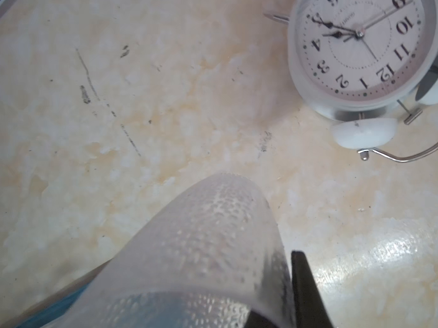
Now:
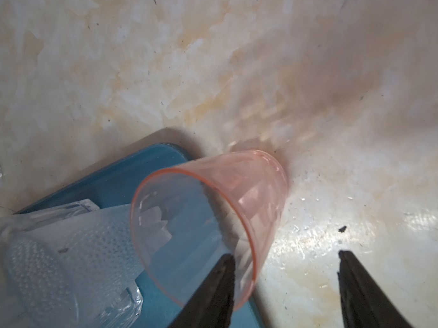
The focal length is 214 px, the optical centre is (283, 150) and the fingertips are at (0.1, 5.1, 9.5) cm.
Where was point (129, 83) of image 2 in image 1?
[120, 208]
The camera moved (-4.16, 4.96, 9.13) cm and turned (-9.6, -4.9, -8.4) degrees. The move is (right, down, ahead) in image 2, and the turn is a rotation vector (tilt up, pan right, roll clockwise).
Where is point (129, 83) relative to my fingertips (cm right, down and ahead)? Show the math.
Same point in image 1: (120, 208)
Lens distortion: small, but non-square pixels can throw off triangulation
Estimated depth ≈ 19.7 cm
Right of the camera ≈ -14.2 cm
Down from the camera ≈ -5.8 cm
Offset = (right, down, depth) - fingertips = (-14.2, -5.8, 19.7) - (0.1, 5.1, 9.5) = (-14.3, -10.9, 10.2) cm
Between the fingers? no
